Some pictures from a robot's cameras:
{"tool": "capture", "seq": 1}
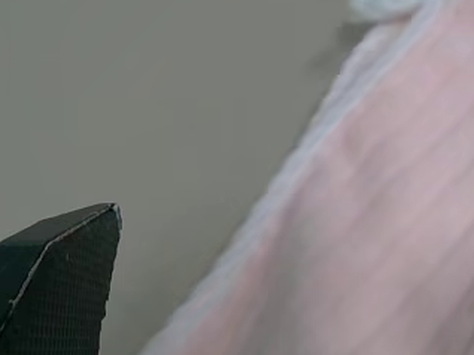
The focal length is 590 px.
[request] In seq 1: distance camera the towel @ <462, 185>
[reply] About 18.2 centimetres
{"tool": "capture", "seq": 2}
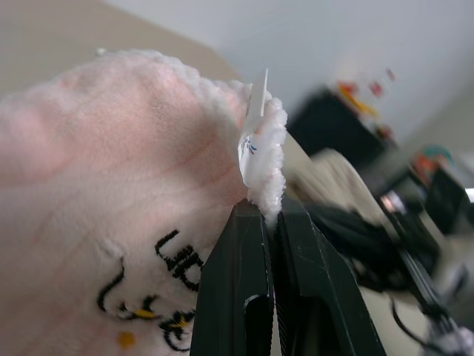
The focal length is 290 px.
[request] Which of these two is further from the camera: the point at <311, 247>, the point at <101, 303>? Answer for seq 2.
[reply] The point at <101, 303>
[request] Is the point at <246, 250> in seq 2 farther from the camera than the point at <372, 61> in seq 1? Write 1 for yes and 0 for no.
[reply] 0
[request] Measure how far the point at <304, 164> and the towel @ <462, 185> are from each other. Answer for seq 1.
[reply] About 5.7 centimetres
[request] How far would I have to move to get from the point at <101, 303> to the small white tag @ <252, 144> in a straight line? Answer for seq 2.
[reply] About 7.0 centimetres
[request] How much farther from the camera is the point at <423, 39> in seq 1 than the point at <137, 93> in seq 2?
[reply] 10.9 centimetres
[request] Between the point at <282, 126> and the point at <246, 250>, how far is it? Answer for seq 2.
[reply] About 4.8 centimetres
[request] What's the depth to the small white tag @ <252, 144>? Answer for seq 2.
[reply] About 9.3 centimetres
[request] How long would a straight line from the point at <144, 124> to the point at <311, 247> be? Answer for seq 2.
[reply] About 7.8 centimetres
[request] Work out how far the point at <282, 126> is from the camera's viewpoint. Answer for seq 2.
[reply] About 9.8 centimetres
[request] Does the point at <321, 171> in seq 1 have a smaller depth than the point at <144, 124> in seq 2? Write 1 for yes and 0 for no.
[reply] 0
